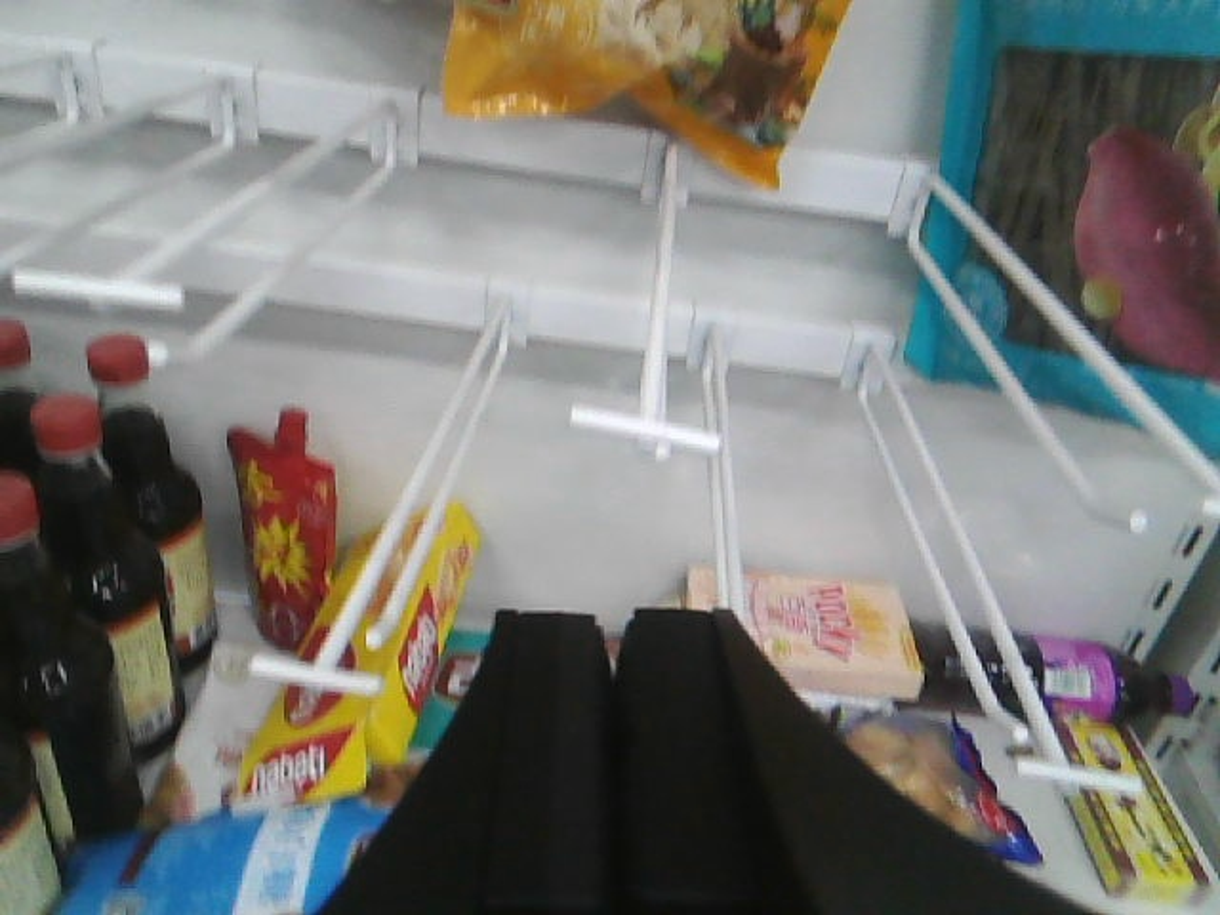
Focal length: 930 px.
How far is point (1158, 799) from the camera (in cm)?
60.6
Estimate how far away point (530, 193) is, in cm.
53.7
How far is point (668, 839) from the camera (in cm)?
7.7
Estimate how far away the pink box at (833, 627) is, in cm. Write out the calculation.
Real span ≈ 8.2 cm
Endpoints: (828, 693), (838, 579)
Span in the image = sqrt((838 - 828)^2 + (693 - 579)^2) = 114 px
Depth = focal length * real span / span in the image = 930 * 8.2 / 114 = 66.9 cm
